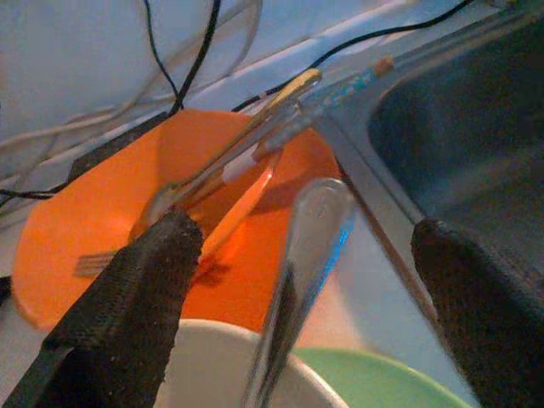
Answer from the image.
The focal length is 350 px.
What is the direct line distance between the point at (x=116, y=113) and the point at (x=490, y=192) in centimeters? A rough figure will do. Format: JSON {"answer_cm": 47}
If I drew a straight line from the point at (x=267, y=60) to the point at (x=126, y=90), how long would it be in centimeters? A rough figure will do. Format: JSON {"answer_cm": 17}
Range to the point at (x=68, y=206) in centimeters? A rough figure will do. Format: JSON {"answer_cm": 27}
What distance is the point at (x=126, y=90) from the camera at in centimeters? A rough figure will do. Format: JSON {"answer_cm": 40}
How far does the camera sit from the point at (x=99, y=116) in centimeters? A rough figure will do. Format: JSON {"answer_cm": 41}
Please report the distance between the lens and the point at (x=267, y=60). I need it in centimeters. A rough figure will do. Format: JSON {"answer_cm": 41}
